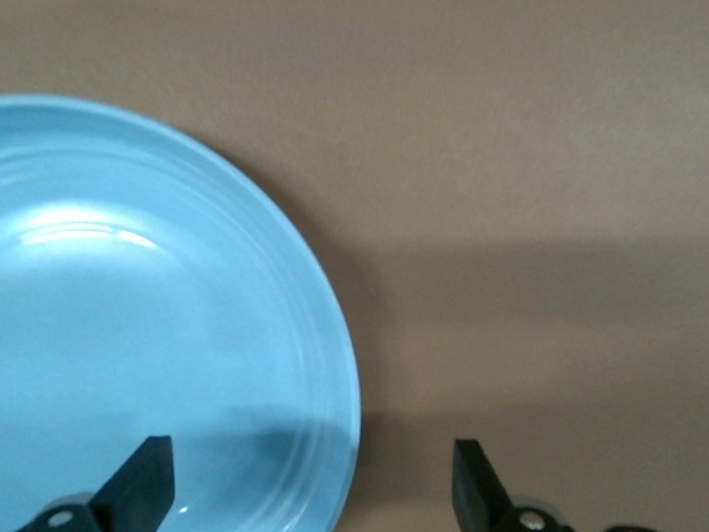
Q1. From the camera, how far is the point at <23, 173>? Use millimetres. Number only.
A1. 162

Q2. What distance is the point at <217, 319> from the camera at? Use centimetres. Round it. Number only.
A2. 17

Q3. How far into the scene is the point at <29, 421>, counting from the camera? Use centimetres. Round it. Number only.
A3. 17

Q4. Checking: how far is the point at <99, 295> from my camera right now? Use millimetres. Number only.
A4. 170

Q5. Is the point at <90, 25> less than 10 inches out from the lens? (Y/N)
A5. Y

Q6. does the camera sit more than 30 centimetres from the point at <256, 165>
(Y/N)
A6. N

